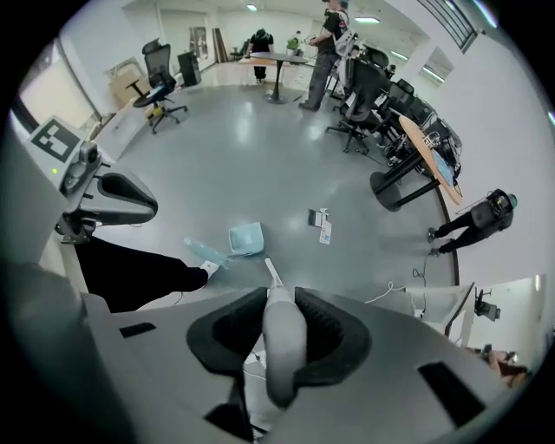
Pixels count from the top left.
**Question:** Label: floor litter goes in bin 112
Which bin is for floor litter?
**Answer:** Floor litter goes in bin 112.

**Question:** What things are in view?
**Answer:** Office chairs, tables, people, a light blue container, small packets, cables

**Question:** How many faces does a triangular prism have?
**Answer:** A triangular prism has five faces.

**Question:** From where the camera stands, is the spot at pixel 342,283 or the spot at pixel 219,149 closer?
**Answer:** The spot at pixel 342,283.

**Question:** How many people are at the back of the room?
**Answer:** There are two people at the back of the room.

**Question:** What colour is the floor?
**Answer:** Grey

